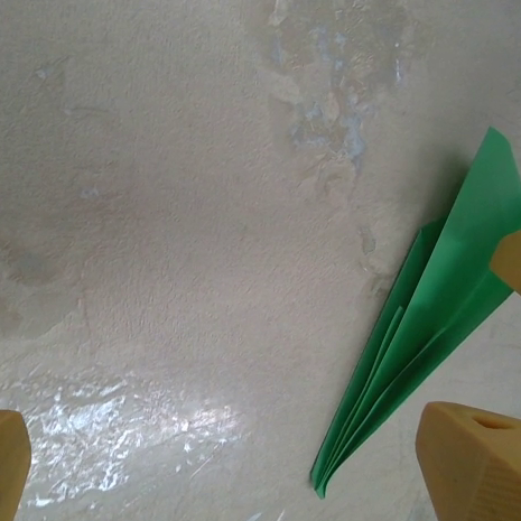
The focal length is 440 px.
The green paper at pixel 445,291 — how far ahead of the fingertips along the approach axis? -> Around 12.7 centimeters forward.
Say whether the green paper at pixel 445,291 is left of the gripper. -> No
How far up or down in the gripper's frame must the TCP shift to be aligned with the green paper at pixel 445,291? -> It's 3.8 centimeters down in the gripper's frame.
